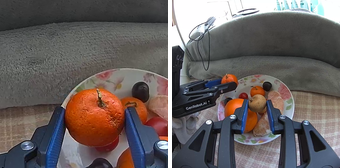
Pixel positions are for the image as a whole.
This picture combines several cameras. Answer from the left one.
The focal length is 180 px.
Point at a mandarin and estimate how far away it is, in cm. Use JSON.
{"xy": [95, 117], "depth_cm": 10.4}
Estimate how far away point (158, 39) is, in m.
0.218
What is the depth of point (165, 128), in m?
0.164
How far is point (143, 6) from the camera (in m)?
0.209
